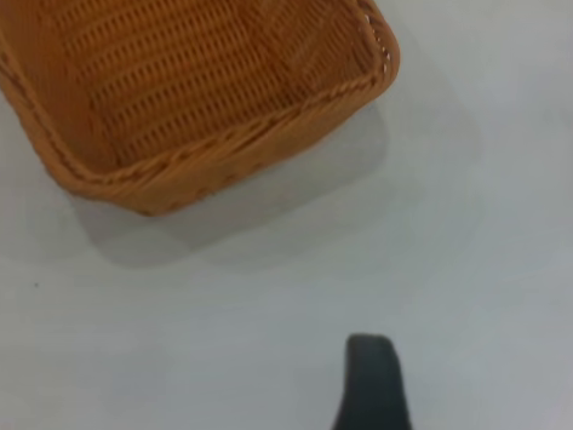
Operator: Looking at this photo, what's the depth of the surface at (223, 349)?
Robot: 41.6 cm.
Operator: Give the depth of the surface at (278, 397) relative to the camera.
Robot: 40.6 cm.
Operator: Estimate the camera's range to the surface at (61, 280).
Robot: 42.8 cm.
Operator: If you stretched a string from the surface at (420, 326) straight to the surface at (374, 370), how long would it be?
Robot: 32.5 cm.
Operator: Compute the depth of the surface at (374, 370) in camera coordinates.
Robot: 11.1 cm.
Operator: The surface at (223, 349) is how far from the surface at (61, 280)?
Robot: 10.4 cm.
